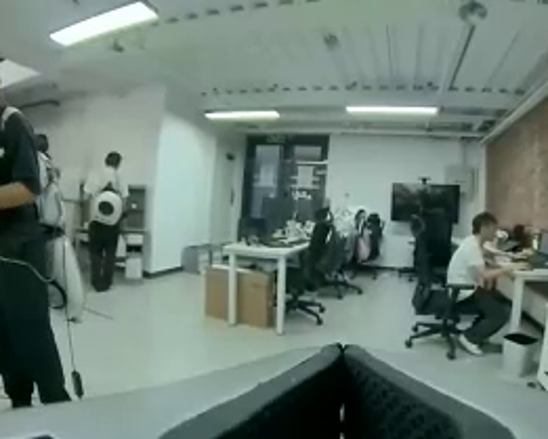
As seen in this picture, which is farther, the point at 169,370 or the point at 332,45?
the point at 332,45

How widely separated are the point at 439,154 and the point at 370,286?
2249 millimetres

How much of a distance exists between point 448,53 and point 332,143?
233.5 cm

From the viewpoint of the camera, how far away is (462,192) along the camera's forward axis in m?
4.112

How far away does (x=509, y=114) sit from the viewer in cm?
340.8

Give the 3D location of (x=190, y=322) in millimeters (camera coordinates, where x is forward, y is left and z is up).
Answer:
(3020, 811, -969)

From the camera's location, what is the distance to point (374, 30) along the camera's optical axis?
8.427 ft

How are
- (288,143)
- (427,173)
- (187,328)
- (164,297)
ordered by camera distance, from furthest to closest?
(288,143)
(427,173)
(164,297)
(187,328)

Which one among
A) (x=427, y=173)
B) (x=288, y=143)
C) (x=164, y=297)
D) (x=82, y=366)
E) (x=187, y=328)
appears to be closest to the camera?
(x=82, y=366)

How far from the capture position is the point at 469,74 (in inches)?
119.05

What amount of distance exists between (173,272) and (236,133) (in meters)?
2.496

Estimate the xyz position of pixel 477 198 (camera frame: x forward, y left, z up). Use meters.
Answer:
(4.024, -2.957, 0.284)

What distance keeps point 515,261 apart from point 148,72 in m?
4.916

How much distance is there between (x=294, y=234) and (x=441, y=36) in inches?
107.81

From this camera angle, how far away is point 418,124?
4254 millimetres

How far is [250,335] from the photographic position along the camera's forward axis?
2773 mm

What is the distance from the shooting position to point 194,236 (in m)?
5.369

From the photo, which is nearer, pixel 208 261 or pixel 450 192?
pixel 450 192

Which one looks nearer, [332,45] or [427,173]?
[332,45]

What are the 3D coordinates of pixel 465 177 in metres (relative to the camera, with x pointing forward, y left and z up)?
(4.097, -2.791, 0.607)

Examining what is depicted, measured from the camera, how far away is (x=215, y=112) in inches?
181.51

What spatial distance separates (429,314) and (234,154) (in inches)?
162.69

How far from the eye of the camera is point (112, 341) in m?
2.499
